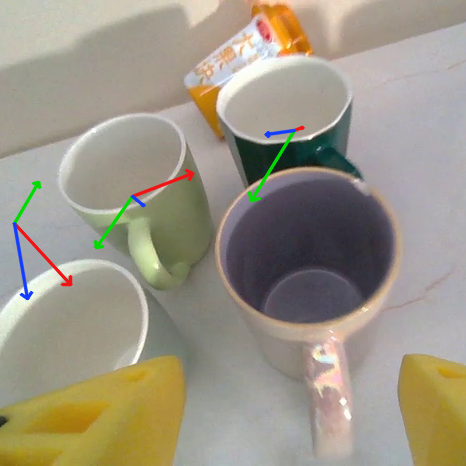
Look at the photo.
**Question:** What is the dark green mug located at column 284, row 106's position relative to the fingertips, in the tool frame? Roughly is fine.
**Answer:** 0 centimetres left, 4 centimetres up, 19 centimetres forward

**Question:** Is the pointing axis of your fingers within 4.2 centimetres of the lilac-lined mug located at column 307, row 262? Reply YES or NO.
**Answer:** NO

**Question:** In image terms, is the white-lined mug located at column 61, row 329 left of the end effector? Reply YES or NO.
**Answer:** YES

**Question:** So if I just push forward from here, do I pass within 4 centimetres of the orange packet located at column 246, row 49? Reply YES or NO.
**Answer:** NO

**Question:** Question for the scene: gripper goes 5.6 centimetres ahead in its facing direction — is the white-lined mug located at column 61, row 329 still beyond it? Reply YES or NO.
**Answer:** YES

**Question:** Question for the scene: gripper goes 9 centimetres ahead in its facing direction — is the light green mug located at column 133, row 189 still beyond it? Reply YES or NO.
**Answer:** YES

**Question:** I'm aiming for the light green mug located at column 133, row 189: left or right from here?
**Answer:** left

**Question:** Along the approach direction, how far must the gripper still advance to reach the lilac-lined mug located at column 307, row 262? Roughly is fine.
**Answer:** 17 centimetres

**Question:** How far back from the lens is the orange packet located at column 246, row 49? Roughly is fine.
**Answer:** 33 centimetres

